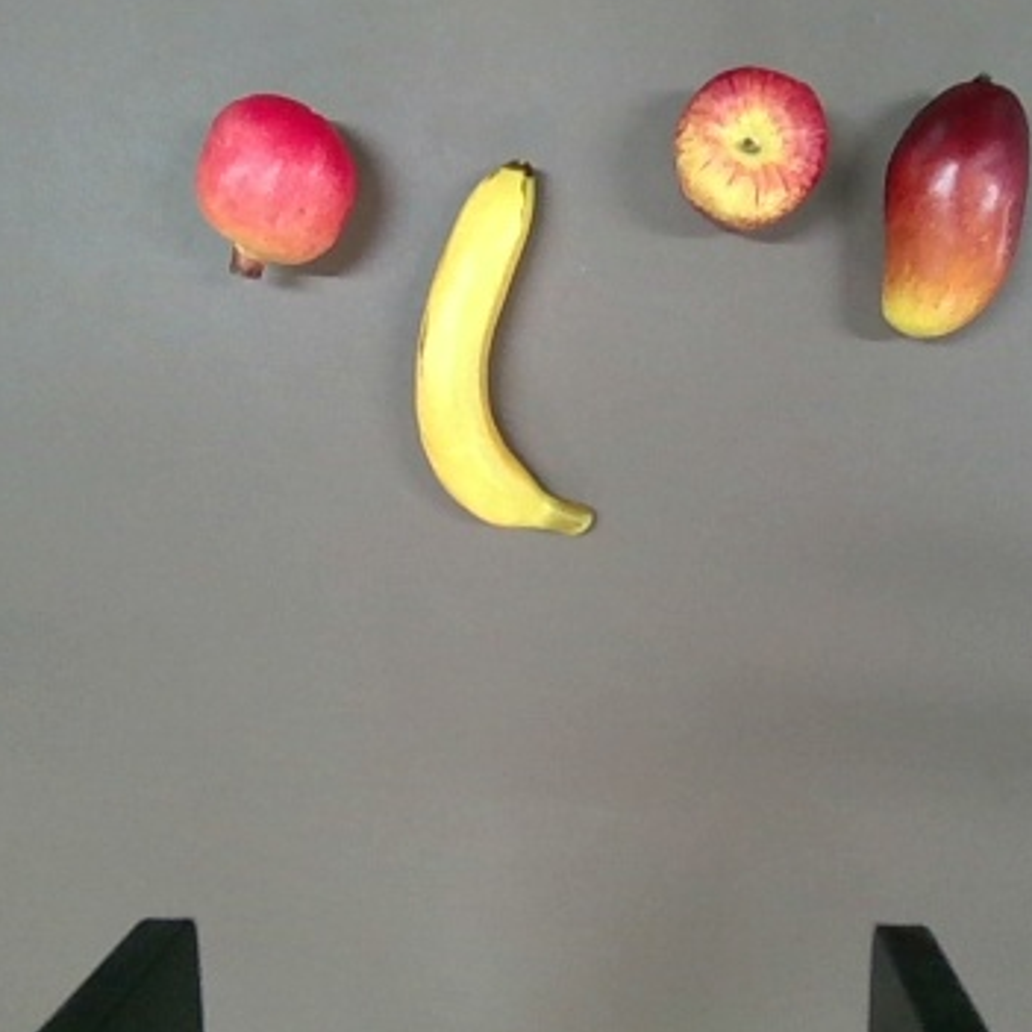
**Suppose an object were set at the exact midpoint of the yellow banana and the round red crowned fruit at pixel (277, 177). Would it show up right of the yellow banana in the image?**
No

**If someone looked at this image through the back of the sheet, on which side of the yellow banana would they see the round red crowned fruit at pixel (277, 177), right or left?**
Right

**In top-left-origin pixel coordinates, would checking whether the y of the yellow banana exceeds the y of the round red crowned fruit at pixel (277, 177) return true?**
Yes

